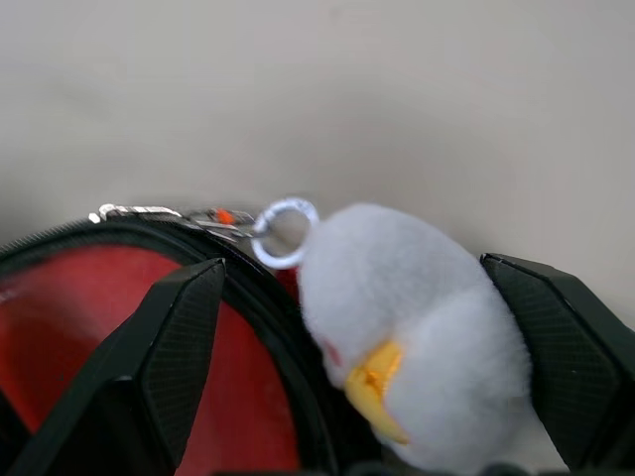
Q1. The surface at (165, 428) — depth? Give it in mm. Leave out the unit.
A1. 65

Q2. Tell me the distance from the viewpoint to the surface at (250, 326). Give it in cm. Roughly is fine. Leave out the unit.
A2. 10

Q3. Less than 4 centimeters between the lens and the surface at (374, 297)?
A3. No.

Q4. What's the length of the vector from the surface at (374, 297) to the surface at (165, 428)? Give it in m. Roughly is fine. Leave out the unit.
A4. 0.05

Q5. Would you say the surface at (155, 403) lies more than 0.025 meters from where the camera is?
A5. Yes.

